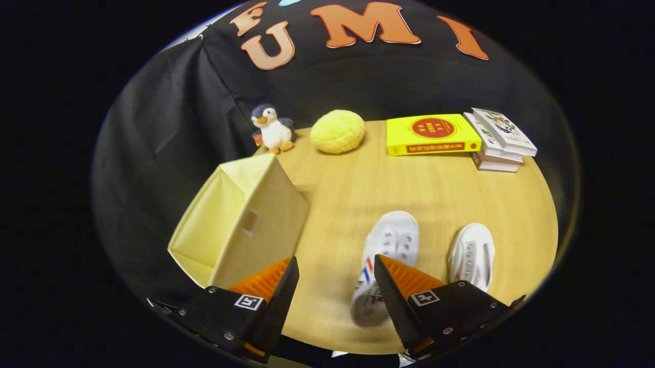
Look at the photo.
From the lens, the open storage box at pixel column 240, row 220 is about 196 mm away.
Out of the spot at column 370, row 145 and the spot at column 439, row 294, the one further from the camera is the spot at column 370, row 145.
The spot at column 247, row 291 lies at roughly 78 mm from the camera.
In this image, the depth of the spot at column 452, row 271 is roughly 180 mm.
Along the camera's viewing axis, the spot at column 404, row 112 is 568 mm out.
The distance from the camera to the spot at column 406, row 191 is 343 mm.
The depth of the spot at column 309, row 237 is 336 mm.
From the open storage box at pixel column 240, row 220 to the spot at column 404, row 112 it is 688 mm.
